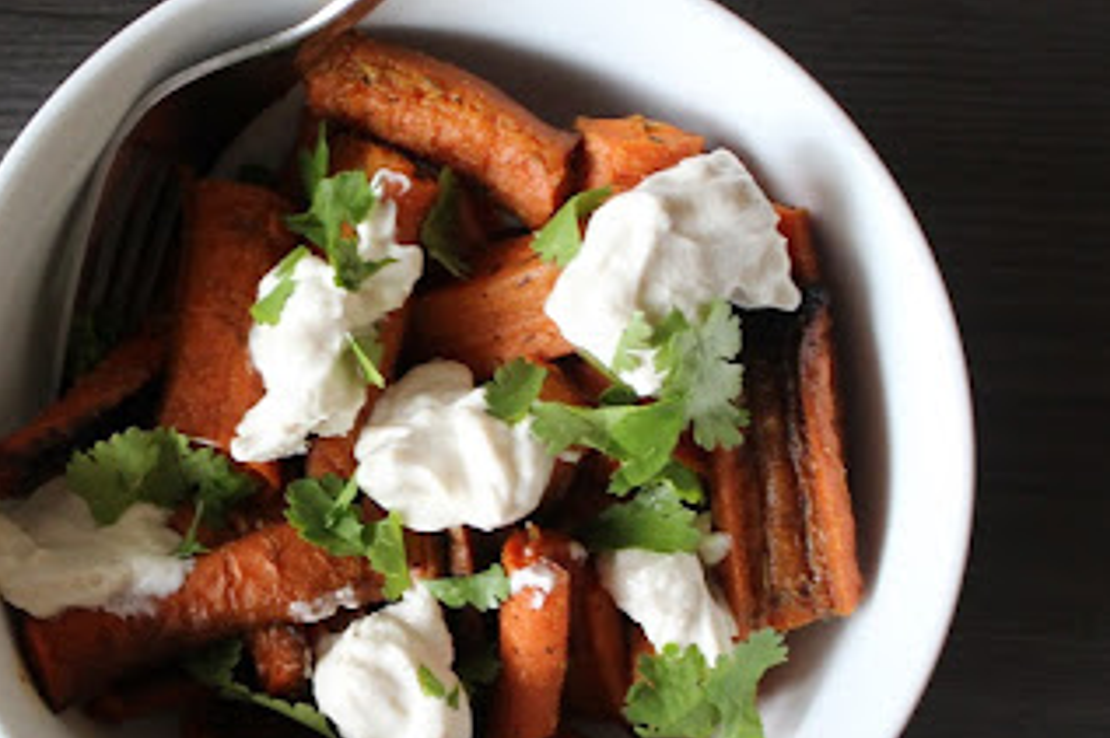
Question: What's the minimum gripper opening that fits around the orange carrot piece located at <789, 466>? Give it in meters. Just the number.
Answer: 0.021

Question: How wide is the cilantro sprig located at <159, 477>, so I know how far to open the claw? Give it in meters. Just the number.
Answer: 0.019

Question: What is the longest dimension of the orange carrot piece located at <789, 466>? Give it in meters. Just the number.
Answer: 0.064

